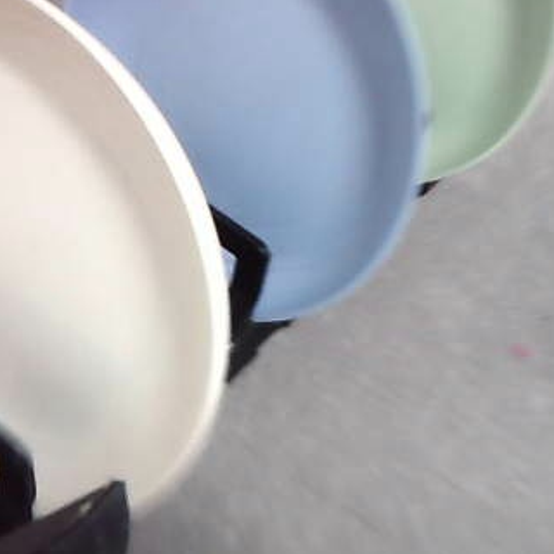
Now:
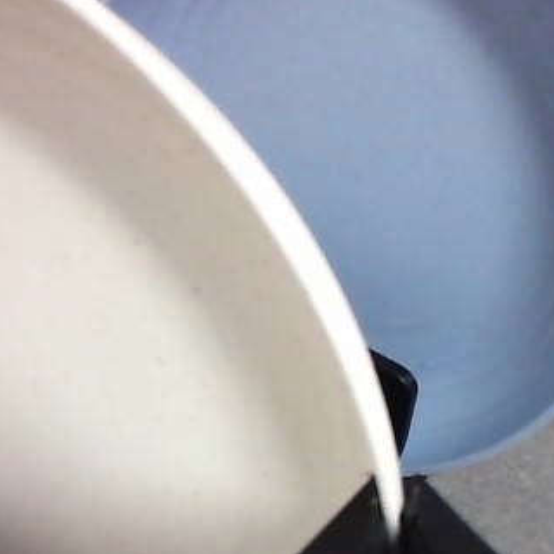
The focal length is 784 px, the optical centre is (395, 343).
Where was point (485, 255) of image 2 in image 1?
[327, 175]
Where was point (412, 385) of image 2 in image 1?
[268, 254]
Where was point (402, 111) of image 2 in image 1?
[284, 69]
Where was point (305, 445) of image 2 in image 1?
[182, 244]
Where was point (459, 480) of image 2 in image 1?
[297, 336]
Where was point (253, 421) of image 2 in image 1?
[155, 228]
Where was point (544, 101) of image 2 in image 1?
[369, 79]
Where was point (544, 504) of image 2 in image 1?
[355, 361]
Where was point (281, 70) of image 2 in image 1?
[205, 24]
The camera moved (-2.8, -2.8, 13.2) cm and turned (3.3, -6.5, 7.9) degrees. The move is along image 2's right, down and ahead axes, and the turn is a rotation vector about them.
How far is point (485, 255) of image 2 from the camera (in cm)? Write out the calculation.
In image 1: (327, 175)
Lens distortion: small
Without the rotation = (327, 175) rotated by (-3.3, 6.5, -7.9) degrees = (397, 227)
Shift in x = 397 − 485 = -88 px
Pixels from centre = 397 − 395 = 2 px
Depth = (focal length × move right − pixels from centre × move ahead) / shift = (784 × (-2.8) − 2 × 13.2) / (-88) = (-2195.2 − 26.4) / (-88) = -2221.6 / (-88) = 25.2 cm
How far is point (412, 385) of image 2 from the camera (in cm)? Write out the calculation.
In image 1: (268, 254)
Lens distortion: small
Without the rotation = (268, 254) rotated by (-3.3, 6.5, -7.9) degrees = (350, 312)
Shift in y = 312 − 385 = -73 px
Pixels from centre = 312 − 343 = -31 px
Depth = (focal length × move down − pixels from centre × move ahead) / shift = (784 × (-2.8) − (-31) × 13.2) / (-73) = (-2195.2 − (-409.2)) / (-73) = -1786 / (-73) = 24.5 cm
